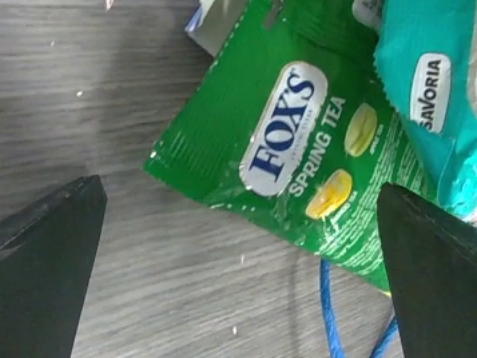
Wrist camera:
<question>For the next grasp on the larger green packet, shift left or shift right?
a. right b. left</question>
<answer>a</answer>
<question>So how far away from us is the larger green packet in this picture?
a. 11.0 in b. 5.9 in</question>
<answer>b</answer>
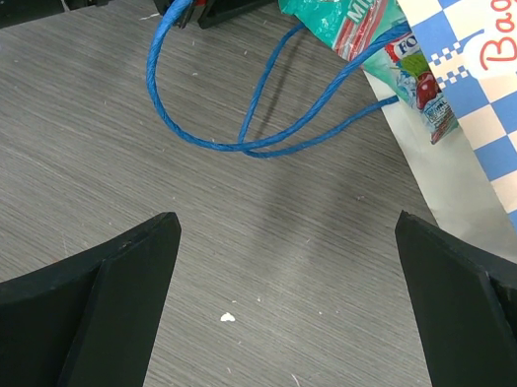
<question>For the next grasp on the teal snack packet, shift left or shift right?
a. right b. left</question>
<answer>a</answer>
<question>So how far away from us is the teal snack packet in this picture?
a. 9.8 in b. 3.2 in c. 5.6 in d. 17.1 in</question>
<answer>a</answer>
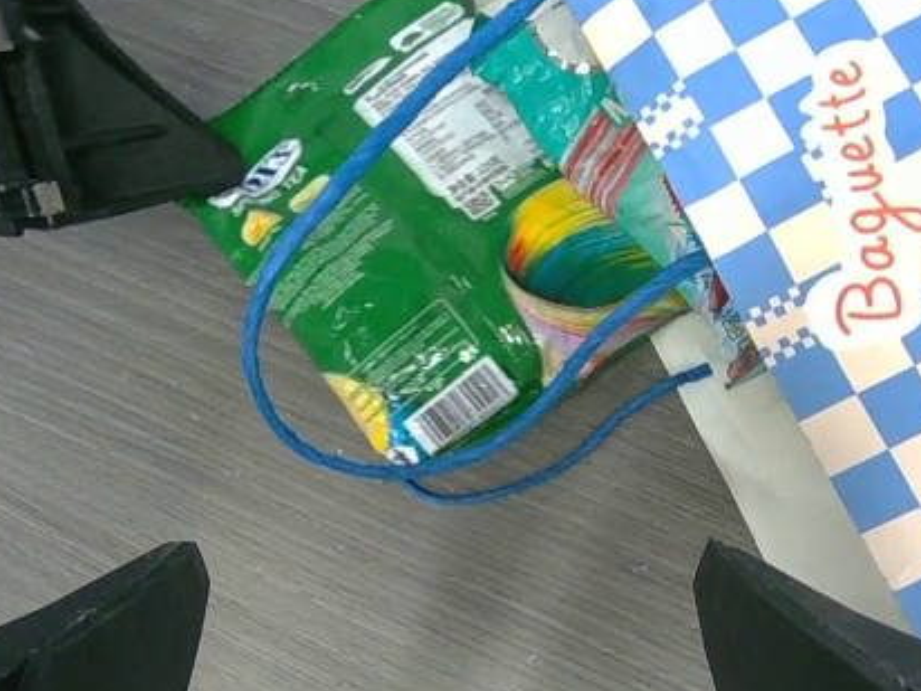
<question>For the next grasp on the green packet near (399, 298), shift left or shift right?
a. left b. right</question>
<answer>a</answer>
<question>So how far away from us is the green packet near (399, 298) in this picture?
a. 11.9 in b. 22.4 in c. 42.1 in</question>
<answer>a</answer>
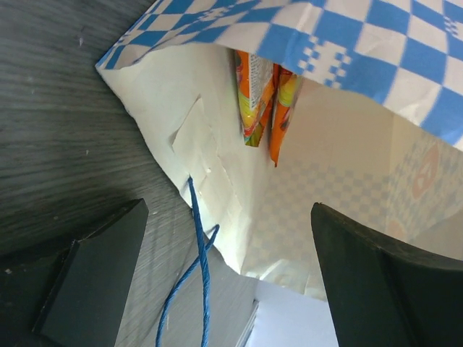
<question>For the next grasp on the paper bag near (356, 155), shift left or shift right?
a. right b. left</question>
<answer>a</answer>
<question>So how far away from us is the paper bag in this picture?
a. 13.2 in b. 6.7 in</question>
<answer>a</answer>
